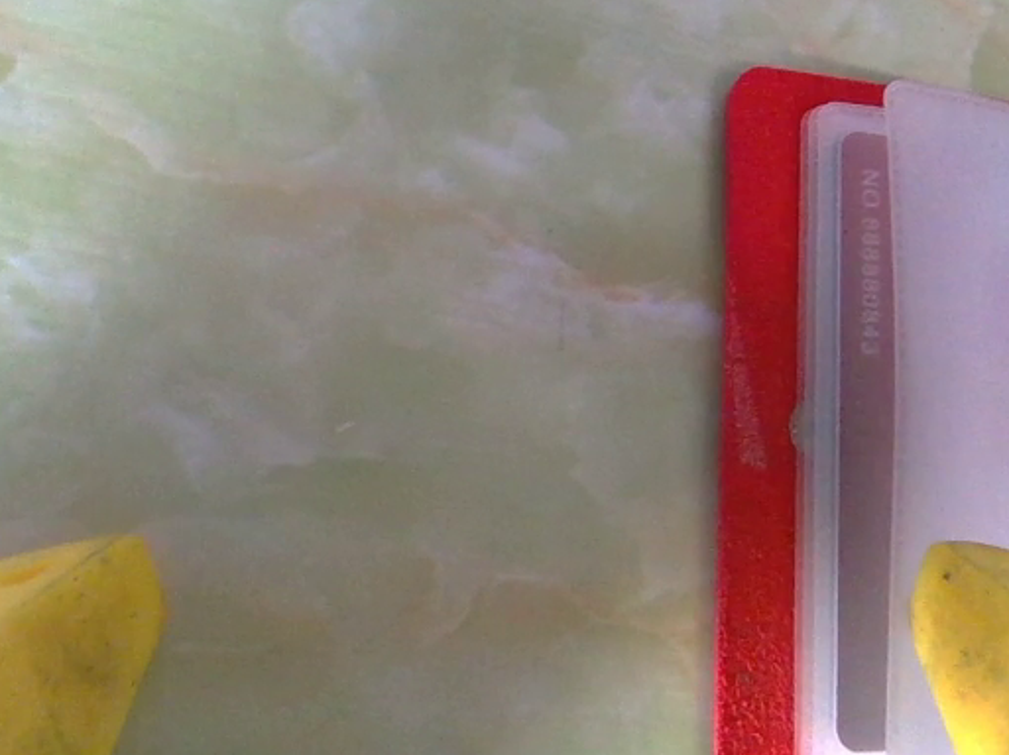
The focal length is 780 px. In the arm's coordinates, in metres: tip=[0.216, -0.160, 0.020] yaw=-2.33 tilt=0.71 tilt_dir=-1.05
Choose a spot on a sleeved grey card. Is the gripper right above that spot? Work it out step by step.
Sleeved grey card: pixel (862, 470)
Where the gripper would land: (512, 523)
Gap right in the image ≈ 0.053 m
Gap up in the image ≈ 0.007 m
Image right, in the arm's axes = (cos(yaw), sin(yaw)) = (cos(-2.33), sin(-2.33)) = (-0.688, -0.725)
Image up, in the arm's axes = (-sin(yaw), cos(yaw)) = (0.725, -0.688)
Move = gap right × image right + gap up × image up = 0.053 × (-0.688, -0.725) + 0.007 × (0.725, -0.688) = (-0.031, -0.043) m
Target = tip + move = (0.216, -0.160) + (-0.031, -0.043) = (0.185, -0.203) m
Distance to move = √((-0.031)² + (-0.043)²) = 0.053 m
Lined up (within 0.02 m)? 0.053 ≥ 0.02, so no
